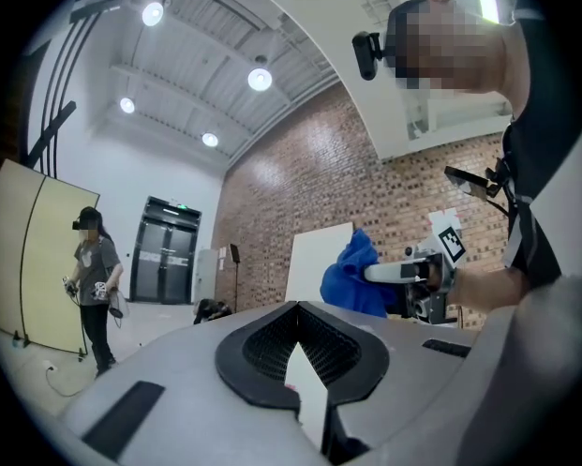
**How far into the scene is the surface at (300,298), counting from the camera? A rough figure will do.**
Around 167 cm.

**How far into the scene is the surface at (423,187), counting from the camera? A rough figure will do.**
Around 112 cm.

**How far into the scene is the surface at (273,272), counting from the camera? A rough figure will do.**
Around 234 cm.

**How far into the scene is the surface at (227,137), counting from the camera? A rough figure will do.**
Around 453 cm.

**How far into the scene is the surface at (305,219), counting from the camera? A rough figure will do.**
Around 211 cm.

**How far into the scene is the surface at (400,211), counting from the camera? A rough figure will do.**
Around 126 cm.

